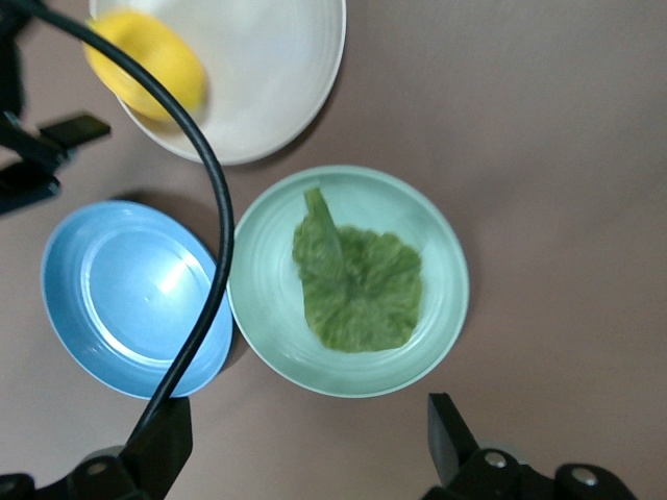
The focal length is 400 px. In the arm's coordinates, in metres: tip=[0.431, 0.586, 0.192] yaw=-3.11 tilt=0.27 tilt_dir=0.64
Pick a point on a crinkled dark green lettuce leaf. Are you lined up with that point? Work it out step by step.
Crinkled dark green lettuce leaf: pixel (360, 276)
Spot straight below the gripper: (368, 270)
Gap right in the picture ≈ -0.006 m
Gap up in the picture ≈ -0.005 m
Picture right, in the arm's axes = (cos(yaw), sin(yaw)) = (cos(-3.11), sin(-3.11)) = (-1.000, -0.032)
Picture up, in the arm's axes = (-sin(yaw), cos(yaw)) = (0.032, -1.000)
Move = gap right · picture right + gap up · picture up = -0.006 · (-1.000, -0.032) + (-0.005) · (0.032, -1.000) = (0.006, 0.005) m
Goal = tip + move = (0.431, 0.586) + (0.006, 0.005) = (0.437, 0.591) m
Distance to move = √(0.006² + 0.005²) = 0.008 m
Lined up (within 0.02 m)? 0.008 < 0.02, so yes
